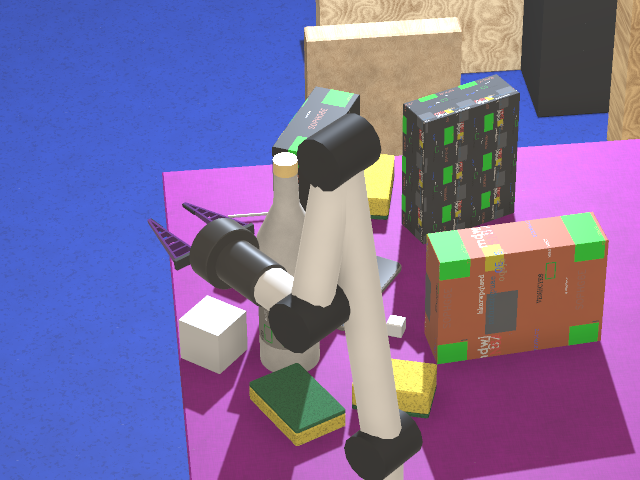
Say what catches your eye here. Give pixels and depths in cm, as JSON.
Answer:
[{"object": "box", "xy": [515, 287], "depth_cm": 273.0}]

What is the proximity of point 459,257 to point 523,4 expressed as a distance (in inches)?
93.46

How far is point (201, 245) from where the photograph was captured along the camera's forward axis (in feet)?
7.974

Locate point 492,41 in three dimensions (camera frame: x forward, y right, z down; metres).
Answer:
(5.030, 0.396, -0.456)

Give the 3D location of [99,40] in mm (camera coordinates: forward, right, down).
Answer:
(5218, -525, -475)

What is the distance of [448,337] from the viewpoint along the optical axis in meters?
2.754

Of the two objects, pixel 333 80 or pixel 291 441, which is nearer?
pixel 291 441

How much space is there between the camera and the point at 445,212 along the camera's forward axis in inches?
117.21

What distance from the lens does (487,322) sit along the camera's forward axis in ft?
9.034

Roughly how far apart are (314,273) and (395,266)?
25.09 inches

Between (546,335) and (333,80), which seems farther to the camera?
(333,80)

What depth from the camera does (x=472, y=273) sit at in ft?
8.869

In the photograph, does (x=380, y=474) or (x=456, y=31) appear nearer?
(x=380, y=474)

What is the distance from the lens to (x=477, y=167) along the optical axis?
9.723 feet

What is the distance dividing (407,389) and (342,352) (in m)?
0.150

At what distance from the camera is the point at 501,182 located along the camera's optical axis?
3002mm

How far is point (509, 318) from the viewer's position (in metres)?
2.757

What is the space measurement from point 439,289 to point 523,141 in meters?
2.173
